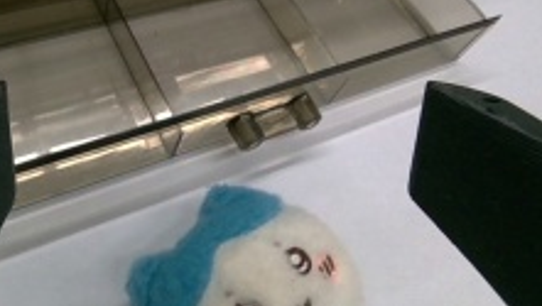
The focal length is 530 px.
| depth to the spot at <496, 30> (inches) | 11.2 |
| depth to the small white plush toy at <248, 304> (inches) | 5.3 |
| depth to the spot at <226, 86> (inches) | 8.3 |
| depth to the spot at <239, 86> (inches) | 8.4 |
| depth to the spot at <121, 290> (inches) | 6.4 |
